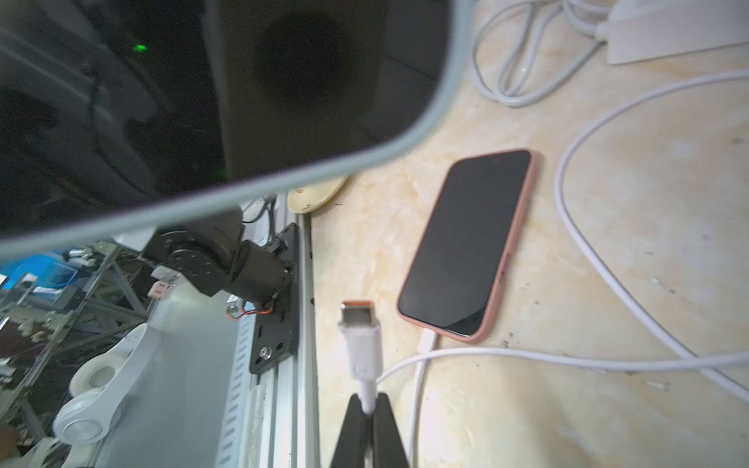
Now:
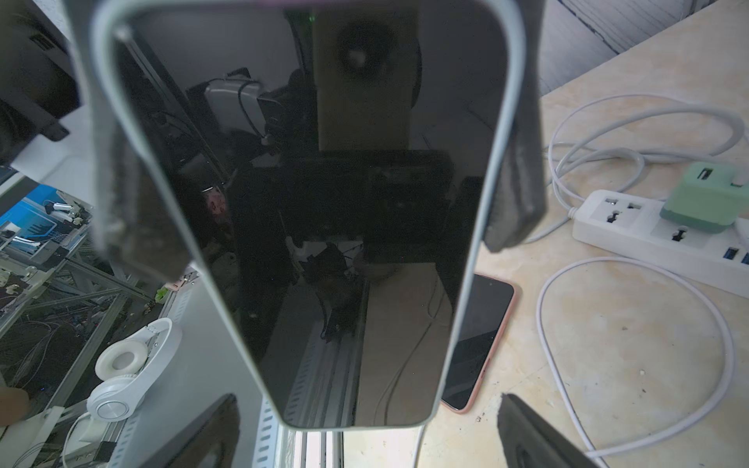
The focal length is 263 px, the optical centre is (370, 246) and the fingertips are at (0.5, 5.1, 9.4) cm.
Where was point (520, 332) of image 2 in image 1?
[550, 208]
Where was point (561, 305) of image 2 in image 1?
[610, 153]
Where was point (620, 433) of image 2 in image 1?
out of view
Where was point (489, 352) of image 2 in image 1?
[506, 245]
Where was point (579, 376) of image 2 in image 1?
[668, 235]
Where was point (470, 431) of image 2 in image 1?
[494, 366]
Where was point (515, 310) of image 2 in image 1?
[537, 183]
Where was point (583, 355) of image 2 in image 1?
[669, 204]
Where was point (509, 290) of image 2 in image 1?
[526, 159]
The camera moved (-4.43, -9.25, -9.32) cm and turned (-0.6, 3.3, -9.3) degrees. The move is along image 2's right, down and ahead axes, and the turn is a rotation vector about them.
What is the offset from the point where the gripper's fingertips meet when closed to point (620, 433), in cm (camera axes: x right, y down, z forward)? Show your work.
Match in image 1: out of view, so can't triangulate
Depth ~ 20.7 cm
Right of the camera ~ 19.8 cm
Down from the camera ~ 13.8 cm
From the fingertips = (right, down, depth) - fingertips = (19.8, 13.8, 20.7) - (0.5, 5.1, 9.4) = (19.3, 8.7, 11.3) cm
Would the fingertips close on that exact spot? no
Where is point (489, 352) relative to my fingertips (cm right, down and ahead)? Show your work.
Match in image 1: (506, 245)
Lens distortion: small, but non-square pixels can throw off triangulation
Depth ~ 27.8 cm
Right of the camera ~ 12.6 cm
Down from the camera ~ 10.4 cm
From the fingertips = (right, down, depth) - fingertips = (12.6, 10.4, 27.8) - (0.5, 5.1, 9.4) = (12.1, 5.3, 18.4) cm
Would the fingertips close on that exact spot? no
